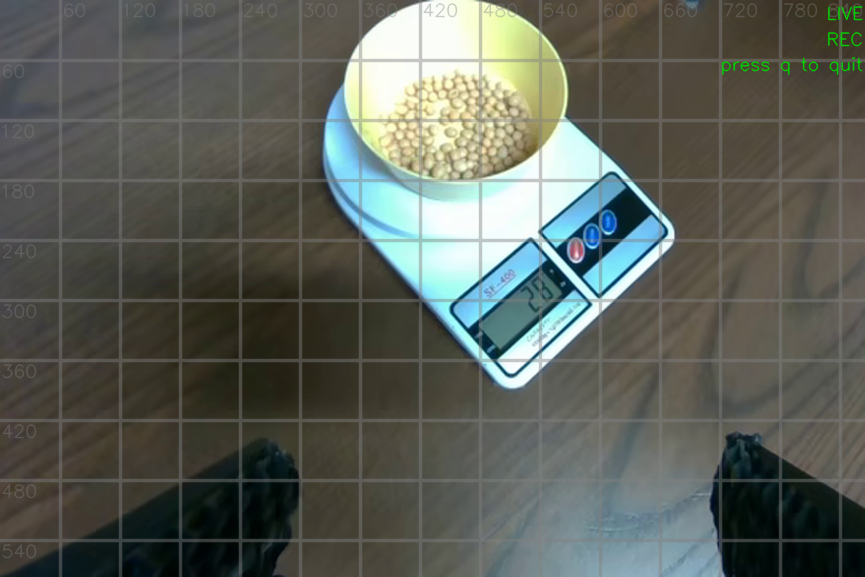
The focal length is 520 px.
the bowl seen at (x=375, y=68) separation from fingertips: 26.8 cm
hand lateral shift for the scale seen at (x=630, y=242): 7.6 cm to the right
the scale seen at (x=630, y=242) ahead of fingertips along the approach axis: 24.1 cm
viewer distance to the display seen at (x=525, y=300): 31.2 cm
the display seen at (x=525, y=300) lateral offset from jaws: 0.9 cm to the right
